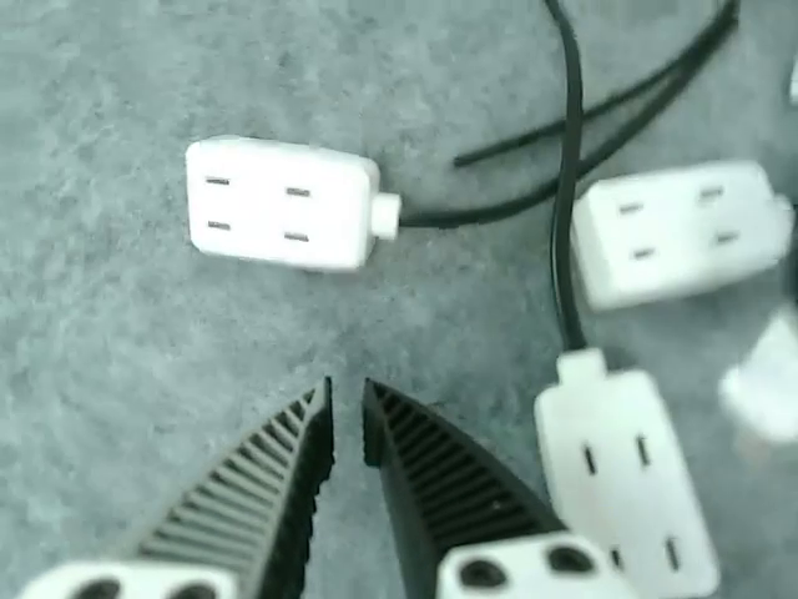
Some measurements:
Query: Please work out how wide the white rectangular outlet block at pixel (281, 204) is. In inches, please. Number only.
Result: 1.3
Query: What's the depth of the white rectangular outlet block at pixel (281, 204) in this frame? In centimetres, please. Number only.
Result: 14.8
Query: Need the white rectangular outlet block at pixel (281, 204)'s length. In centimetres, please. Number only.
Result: 5.7
